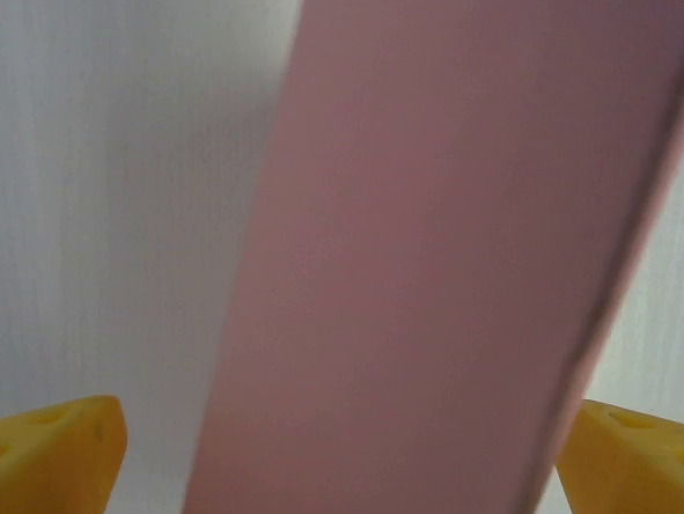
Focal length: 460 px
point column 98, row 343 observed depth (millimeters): 157
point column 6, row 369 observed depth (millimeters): 157
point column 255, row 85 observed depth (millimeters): 143
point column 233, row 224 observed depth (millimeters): 151
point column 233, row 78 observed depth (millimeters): 142
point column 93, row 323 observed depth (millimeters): 155
